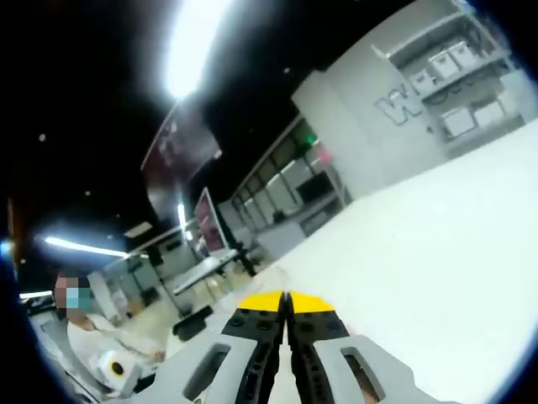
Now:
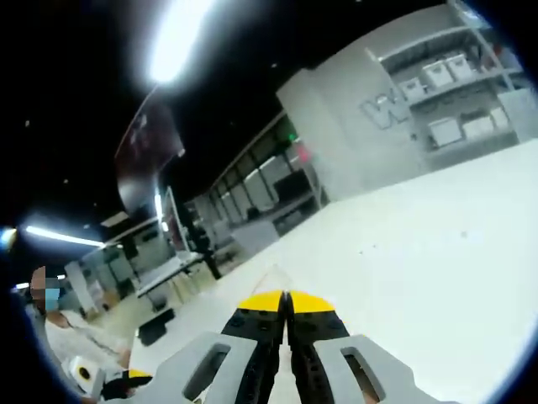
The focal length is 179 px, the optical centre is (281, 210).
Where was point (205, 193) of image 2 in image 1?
[229, 199]
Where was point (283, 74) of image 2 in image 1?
[296, 78]
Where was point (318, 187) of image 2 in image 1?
[340, 187]
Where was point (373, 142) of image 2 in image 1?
[391, 139]
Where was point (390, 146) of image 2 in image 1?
[407, 141]
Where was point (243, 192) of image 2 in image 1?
[266, 197]
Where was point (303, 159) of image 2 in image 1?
[324, 161]
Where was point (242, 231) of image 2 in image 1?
[268, 236]
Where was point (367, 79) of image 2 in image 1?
[378, 76]
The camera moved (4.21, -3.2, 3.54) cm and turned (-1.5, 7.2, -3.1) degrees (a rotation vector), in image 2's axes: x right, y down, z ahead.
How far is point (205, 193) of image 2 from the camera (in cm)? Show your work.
Match in image 1: (229, 199)
Lens distortion: small
Without the rotation = (229, 199) rotated by (1.5, -7.2, 3.1) degrees = (204, 190)
Disparity in y = 190 - 193 = -3 px, too small to triangulate
Estimated depth ≈ 494.0 cm
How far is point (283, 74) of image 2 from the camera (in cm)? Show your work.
Match in image 1: (296, 78)
Lens distortion: too large to triangulate
Estimated depth ≈ 232.9 cm
